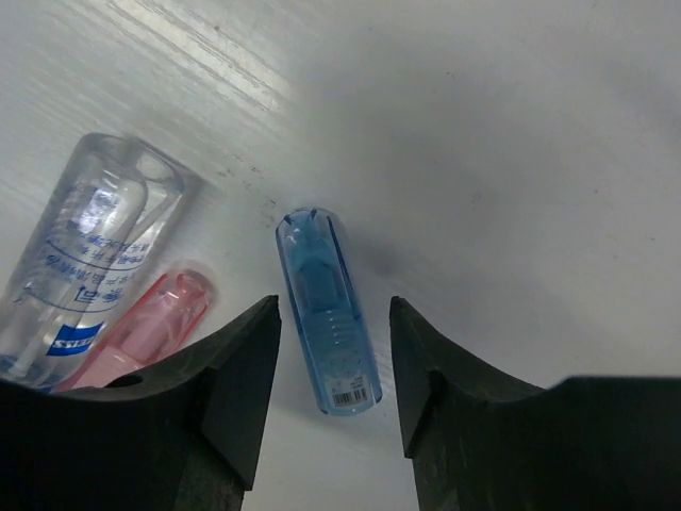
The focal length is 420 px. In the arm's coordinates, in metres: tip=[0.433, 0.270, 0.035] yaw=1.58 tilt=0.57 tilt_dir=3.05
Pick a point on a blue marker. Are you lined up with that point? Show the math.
Blue marker: at (332, 329)
Where the gripper would land: (333, 303)
Gap right in the image ≈ -0.001 m
Gap up in the image ≈ -0.010 m
Image right, in the arm's axes = (cos(yaw), sin(yaw)) = (cos(1.58), sin(1.58)) = (-0.009, 1.000)
Image up, in the arm's axes = (-sin(yaw), cos(yaw)) = (-1.000, -0.009)
Move = gap right * image right + gap up * image up = -0.001 * (-0.009, 1.000) + (-0.010) * (-1.000, -0.009) = (0.010, -0.001) m
Target = tip + move = (0.433, 0.270) + (0.010, -0.001) = (0.443, 0.269) m
Length of the move = sqrt(0.010^2 + (-0.001)^2) = 0.010 m
Lined up (within 0.02 m)? 0.010 < 0.02, so yes
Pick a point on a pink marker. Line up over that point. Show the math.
Pink marker: at (152, 330)
Where the gripper would land: (333, 303)
Gap right in the image ≈ -0.066 m
Gap up in the image ≈ -0.009 m
Image right, in the arm's axes = (cos(yaw), sin(yaw)) = (cos(1.58), sin(1.58)) = (-0.009, 1.000)
Image up, in the arm's axes = (-sin(yaw), cos(yaw)) = (-1.000, -0.009)
Move = gap right * image right + gap up * image up = -0.066 * (-0.009, 1.000) + (-0.009) * (-1.000, -0.009) = (0.010, -0.066) m
Target = tip + move = (0.433, 0.270) + (0.010, -0.066) = (0.443, 0.204) m
Length of the move = sqrt(0.010^2 + (-0.066)^2) = 0.067 m
Lined up to begin with (within 0.02 m)? 0.067 >= 0.02, so no
